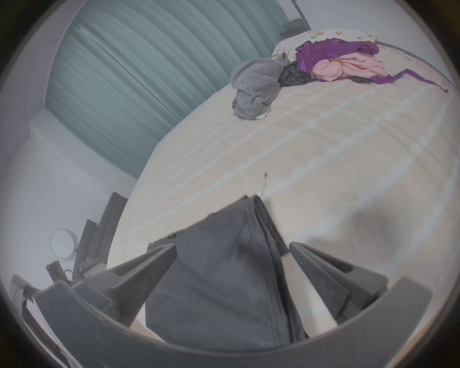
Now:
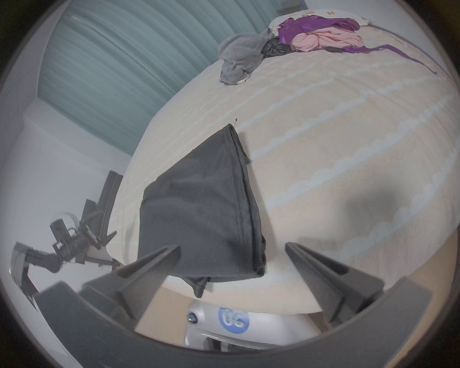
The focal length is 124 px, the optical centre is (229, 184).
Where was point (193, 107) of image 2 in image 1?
[203, 142]
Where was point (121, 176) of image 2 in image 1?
[124, 199]
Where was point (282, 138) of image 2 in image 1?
[335, 218]
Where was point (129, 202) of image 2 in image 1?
[131, 242]
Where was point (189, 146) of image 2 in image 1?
[203, 200]
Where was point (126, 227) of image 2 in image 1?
hidden
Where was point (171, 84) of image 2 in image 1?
[177, 110]
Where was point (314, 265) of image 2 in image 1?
on the gripper
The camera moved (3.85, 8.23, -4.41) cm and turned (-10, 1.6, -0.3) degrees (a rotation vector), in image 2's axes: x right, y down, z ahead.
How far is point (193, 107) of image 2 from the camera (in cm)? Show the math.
Match in image 1: (203, 142)
Lens distortion: too large to triangulate
Depth ~ 42.6 cm
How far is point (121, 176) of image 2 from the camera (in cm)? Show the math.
Match in image 1: (124, 199)
Lens distortion: too large to triangulate
Depth ~ 186.9 cm
